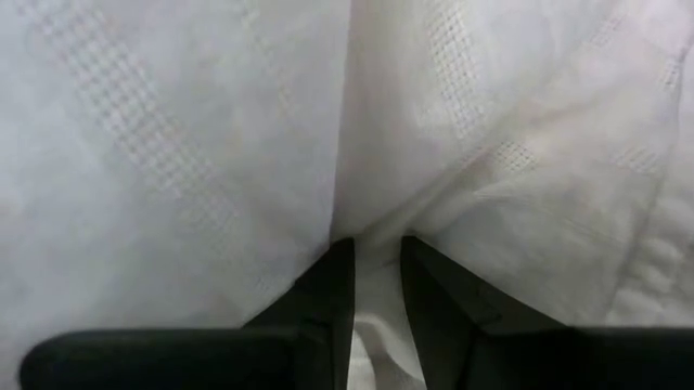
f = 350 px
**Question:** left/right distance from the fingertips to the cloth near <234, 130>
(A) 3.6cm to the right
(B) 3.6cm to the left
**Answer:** (B)

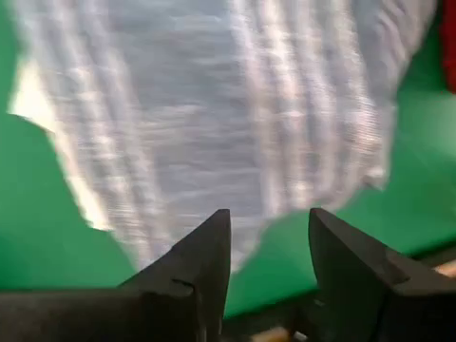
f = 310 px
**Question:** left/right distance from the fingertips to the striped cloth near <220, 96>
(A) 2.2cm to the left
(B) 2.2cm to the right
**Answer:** (A)

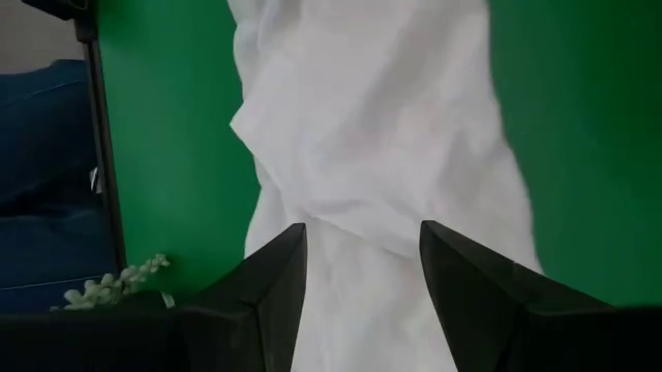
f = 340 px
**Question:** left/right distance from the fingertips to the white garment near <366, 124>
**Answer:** 1.3cm to the right

